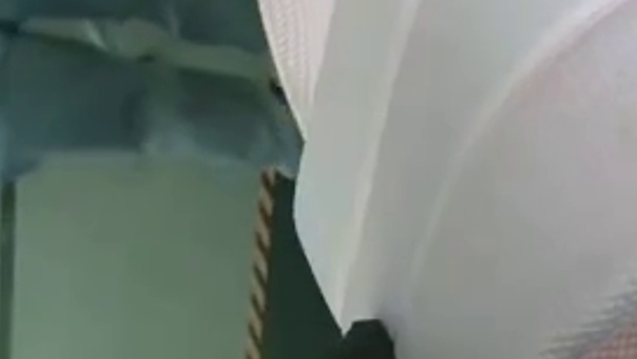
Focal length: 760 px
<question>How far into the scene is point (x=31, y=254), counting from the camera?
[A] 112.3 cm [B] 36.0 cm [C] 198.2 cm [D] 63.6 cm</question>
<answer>C</answer>
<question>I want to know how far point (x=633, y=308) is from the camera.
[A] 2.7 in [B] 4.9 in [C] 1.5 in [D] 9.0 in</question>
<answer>A</answer>
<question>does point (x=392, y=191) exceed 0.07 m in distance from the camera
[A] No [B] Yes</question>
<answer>B</answer>
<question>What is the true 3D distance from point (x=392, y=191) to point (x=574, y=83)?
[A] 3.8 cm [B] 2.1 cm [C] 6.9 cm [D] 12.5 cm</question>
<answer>A</answer>
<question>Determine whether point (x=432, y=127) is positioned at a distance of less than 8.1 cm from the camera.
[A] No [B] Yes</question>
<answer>A</answer>
